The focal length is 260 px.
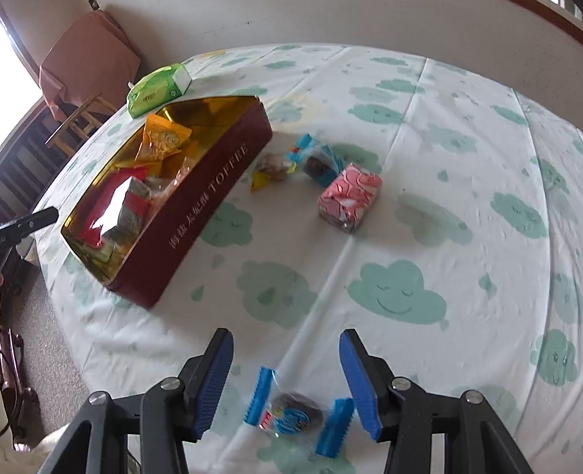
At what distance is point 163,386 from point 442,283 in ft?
0.58

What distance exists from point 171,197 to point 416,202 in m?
0.20

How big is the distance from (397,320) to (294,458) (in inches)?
4.45

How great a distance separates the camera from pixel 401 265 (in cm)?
17.3

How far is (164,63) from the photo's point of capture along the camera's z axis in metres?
1.59

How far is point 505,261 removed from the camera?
15.4 cm

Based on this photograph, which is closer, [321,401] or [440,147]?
[321,401]

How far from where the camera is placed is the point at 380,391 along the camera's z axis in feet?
0.22

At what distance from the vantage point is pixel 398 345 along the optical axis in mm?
145

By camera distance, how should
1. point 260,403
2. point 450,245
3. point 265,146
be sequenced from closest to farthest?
point 260,403
point 450,245
point 265,146

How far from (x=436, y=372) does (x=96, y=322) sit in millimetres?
305

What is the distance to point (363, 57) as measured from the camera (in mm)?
386

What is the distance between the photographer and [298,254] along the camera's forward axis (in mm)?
194

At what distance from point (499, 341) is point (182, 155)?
38.4 cm

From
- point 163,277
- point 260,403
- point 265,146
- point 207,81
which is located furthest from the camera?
point 207,81

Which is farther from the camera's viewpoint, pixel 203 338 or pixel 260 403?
pixel 203 338

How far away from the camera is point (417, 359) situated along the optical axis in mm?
136

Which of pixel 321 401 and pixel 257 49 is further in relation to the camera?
pixel 257 49

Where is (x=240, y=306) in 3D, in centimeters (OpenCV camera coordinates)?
(-3.7, 5.1, 18.1)

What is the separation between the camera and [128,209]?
0.643 ft

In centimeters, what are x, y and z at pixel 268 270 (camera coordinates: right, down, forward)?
(-1.7, 2.5, 19.2)

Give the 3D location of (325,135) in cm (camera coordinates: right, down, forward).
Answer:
(3.7, -11.1, 26.5)

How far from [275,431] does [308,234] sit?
14.6cm
